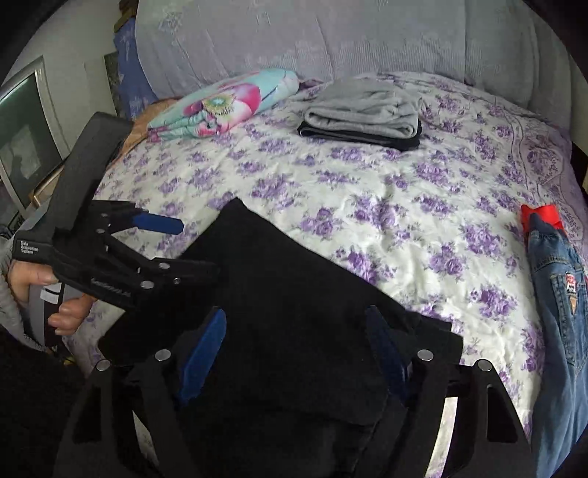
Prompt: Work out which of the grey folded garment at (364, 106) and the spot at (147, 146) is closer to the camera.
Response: grey folded garment at (364, 106)

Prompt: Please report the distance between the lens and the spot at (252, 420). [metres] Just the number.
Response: 0.124

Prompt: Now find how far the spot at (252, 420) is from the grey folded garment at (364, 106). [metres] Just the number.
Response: 0.489

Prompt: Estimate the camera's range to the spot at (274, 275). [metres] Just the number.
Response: 0.185

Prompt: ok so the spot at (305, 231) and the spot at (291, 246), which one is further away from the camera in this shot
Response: spot at (305, 231)

